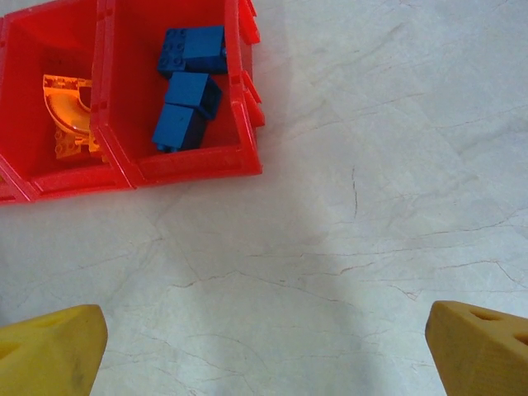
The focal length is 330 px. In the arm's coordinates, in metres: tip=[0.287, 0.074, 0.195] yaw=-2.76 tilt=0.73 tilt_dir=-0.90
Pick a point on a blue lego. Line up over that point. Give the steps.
Blue lego: at (195, 91)
Going straight down, the gripper lands at: (318, 291)
Error right in the image ≈ -0.099 m
Error up in the image ≈ 0.175 m
Image right, in the arm's axes = (cos(yaw), sin(yaw)) = (cos(-2.76), sin(-2.76)) = (-0.928, -0.372)
Image up, in the arm's axes = (-sin(yaw), cos(yaw)) = (0.372, -0.928)
Move = error right * image right + error up * image up = -0.099 * (-0.928, -0.372) + 0.175 * (0.372, -0.928) = (0.157, -0.126) m
Target = tip + move = (0.287, 0.074) + (0.157, -0.126) = (0.444, -0.052) m
Distance to move = sqrt(0.157^2 + (-0.126)^2) = 0.201 m
Lined up already (within 0.02 m)? 0.201 >= 0.02, so no
